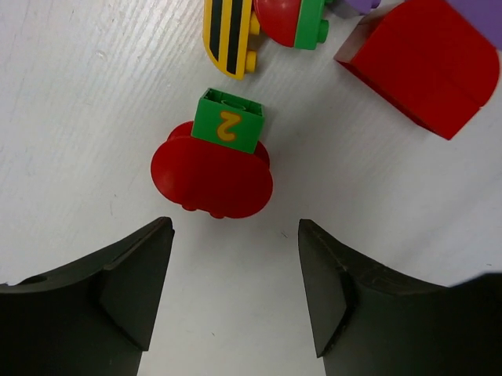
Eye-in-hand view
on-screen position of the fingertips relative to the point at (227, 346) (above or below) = above
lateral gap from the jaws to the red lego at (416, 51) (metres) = 0.08 to the right
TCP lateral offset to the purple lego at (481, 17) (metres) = 0.10 to the right
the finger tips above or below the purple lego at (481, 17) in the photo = below
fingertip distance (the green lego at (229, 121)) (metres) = 0.05
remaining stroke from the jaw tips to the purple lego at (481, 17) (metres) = 0.05
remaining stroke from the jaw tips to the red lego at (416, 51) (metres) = 0.05
